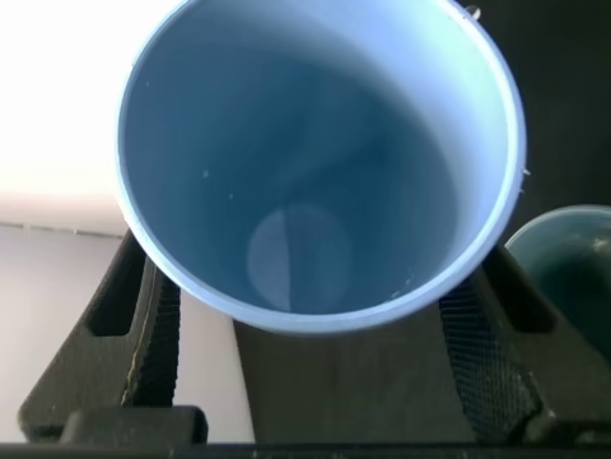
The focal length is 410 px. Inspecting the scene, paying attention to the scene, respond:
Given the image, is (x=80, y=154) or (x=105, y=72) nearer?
(x=105, y=72)

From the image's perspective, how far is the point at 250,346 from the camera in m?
0.58

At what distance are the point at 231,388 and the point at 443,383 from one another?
0.33 meters

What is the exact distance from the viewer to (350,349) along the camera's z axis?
41.4 cm

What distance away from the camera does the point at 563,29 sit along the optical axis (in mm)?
278

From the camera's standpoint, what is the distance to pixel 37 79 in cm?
40.2

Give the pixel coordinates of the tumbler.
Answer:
(312, 166)

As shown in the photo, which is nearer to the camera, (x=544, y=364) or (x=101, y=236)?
(x=544, y=364)

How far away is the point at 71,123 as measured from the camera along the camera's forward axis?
45.5 cm

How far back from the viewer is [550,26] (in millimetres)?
285

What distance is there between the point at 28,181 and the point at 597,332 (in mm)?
603

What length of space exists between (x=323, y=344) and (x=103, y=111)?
1.195 feet

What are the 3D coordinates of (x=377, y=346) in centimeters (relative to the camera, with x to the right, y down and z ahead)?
(6.5, 10.7, 38.6)

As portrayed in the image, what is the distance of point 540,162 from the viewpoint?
28.2 centimetres

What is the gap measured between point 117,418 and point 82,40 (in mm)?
433

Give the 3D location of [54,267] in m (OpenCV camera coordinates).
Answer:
(-0.364, 0.055, 0.561)

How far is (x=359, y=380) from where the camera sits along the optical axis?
398 millimetres

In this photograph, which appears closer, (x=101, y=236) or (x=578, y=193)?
(x=578, y=193)
